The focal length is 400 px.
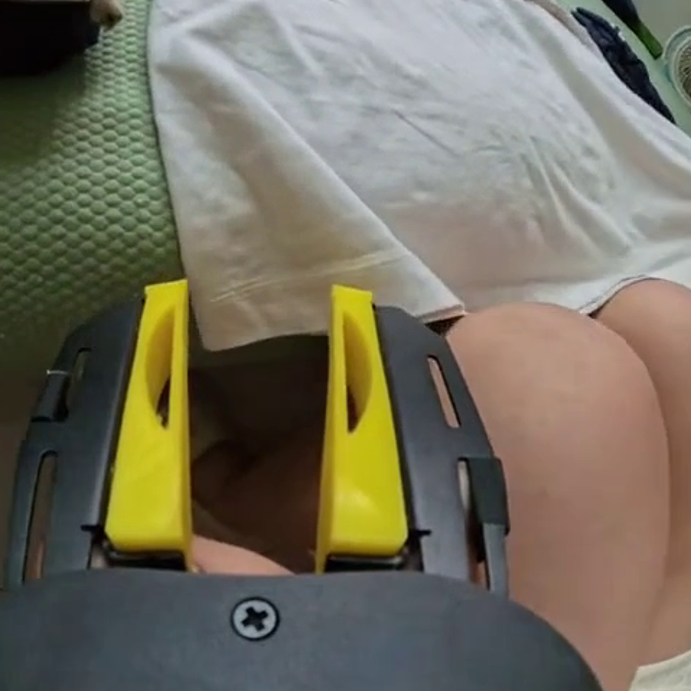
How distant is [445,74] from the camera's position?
10.68 inches

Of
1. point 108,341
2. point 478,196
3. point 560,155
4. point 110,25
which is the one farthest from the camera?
point 560,155

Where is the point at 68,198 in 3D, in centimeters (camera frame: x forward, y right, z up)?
(14.2, -12.0, 6.4)

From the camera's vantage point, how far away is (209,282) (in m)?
0.173

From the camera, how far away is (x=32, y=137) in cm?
13.4

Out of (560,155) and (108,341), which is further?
(560,155)

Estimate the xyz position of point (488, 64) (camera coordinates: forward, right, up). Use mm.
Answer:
(308, 143, 249)

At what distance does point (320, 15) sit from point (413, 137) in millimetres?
118

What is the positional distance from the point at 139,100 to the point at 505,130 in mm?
258

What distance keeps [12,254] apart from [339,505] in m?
0.169

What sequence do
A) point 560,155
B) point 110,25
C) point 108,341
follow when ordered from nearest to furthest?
point 108,341 → point 110,25 → point 560,155

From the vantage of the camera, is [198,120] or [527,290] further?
[527,290]

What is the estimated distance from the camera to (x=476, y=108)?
26.9cm

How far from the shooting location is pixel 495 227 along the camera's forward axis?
0.810 ft

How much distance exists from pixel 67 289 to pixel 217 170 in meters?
0.091

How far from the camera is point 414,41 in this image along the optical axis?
10.73 inches

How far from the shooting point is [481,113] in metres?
0.269

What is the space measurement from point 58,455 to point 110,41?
0.228m

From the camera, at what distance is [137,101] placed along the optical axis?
16.2 centimetres

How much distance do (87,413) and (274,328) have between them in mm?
114

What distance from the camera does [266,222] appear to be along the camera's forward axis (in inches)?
7.09

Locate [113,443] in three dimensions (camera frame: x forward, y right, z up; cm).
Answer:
(6.9, -4.4, -2.0)

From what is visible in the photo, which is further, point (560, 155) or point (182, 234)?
point (560, 155)
